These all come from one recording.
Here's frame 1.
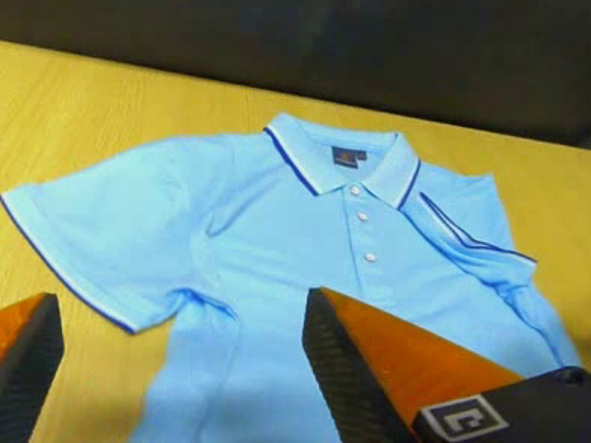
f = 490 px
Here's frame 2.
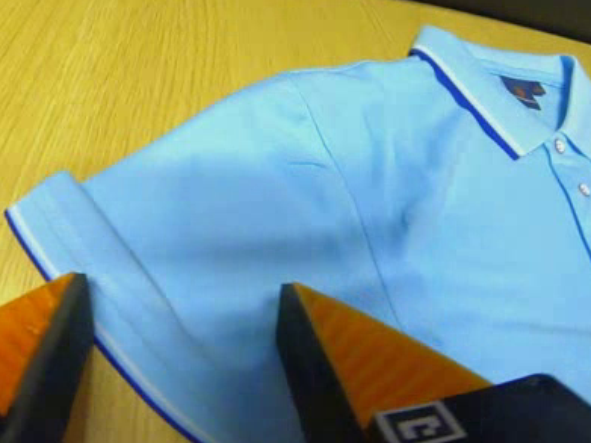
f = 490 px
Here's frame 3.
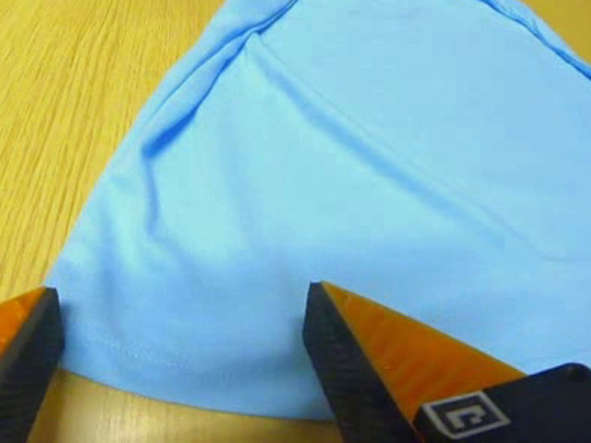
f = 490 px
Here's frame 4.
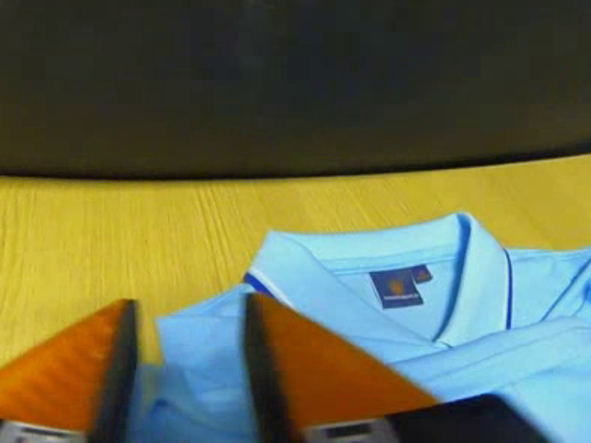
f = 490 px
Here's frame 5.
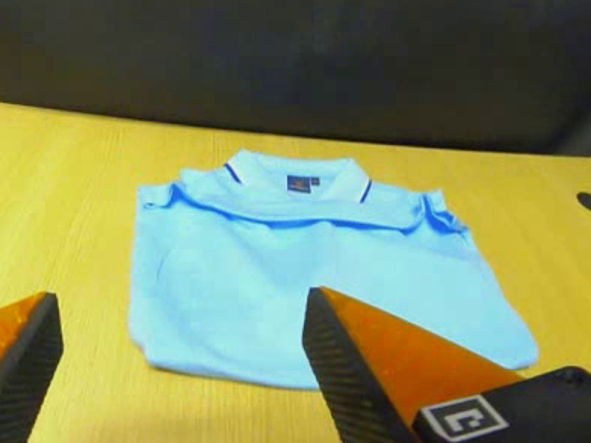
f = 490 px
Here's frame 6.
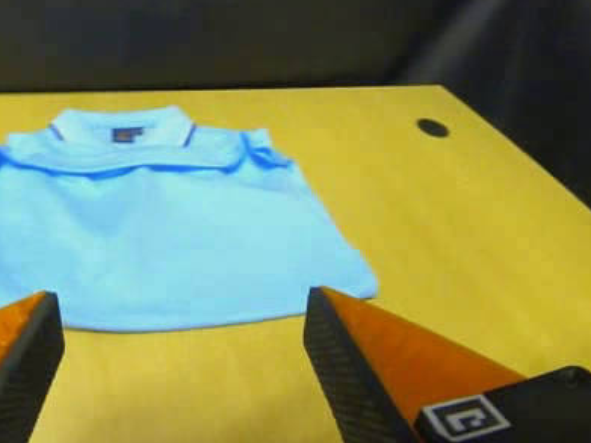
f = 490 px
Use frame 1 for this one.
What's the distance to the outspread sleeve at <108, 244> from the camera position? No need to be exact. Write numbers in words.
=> thirty centimetres
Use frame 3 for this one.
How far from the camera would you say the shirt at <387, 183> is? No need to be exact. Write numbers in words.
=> twenty-four centimetres
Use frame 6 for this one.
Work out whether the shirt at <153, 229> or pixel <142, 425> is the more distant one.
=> the shirt at <153, 229>
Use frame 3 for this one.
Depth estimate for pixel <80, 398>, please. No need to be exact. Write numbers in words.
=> fifteen centimetres
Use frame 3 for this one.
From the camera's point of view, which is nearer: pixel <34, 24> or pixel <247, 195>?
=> pixel <247, 195>
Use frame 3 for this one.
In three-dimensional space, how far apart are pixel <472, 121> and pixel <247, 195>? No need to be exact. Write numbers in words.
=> sixteen centimetres
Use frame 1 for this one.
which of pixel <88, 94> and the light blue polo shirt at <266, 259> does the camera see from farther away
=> pixel <88, 94>
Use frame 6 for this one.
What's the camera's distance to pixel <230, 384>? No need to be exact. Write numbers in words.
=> thirty-three centimetres
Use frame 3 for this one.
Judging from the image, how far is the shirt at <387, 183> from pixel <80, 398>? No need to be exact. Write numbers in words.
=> seventeen centimetres
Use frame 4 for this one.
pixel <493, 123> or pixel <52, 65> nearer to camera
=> pixel <52, 65>
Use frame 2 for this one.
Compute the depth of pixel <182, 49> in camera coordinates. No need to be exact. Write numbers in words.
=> twenty-three centimetres
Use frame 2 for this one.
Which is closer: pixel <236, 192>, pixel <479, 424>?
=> pixel <479, 424>
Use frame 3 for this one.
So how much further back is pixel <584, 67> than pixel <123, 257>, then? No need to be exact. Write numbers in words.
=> seventeen centimetres
